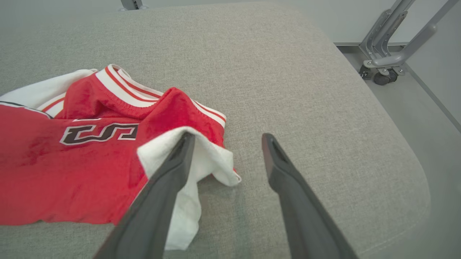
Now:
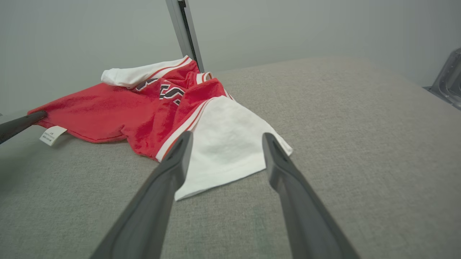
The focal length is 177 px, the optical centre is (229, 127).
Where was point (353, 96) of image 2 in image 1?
[270, 48]
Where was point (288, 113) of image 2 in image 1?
[210, 61]
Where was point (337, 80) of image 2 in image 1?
[263, 30]
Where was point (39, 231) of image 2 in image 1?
out of view
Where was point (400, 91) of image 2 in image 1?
[311, 47]
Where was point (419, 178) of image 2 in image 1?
[294, 118]
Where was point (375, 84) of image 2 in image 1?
[293, 38]
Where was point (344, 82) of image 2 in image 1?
[268, 33]
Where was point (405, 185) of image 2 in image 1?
[282, 123]
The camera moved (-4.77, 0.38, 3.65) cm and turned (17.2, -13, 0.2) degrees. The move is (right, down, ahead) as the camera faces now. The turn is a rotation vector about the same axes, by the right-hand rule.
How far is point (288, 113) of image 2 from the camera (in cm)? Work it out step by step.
Match in image 1: (210, 61)
Lens distortion: small
With the camera's turn undone = (210, 61) rotated by (-17.2, 13, -0.2) degrees = (250, 117)
Shift in x = 250 - 288 = -38 px
Pixels from centre = 250 - 229 = 21 px
Depth = (focal length * move right - pixels from centre * move ahead) / shift = (177 * (-4.77) - 21 * 3.65) / (-38) = (-844.29 - 76.65) / (-38) = -920.94 / (-38) = 24.2 cm
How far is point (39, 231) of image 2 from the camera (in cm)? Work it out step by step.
Match in image 1: out of view, so can't triangulate
Depth by eye ≈ 16.1 cm
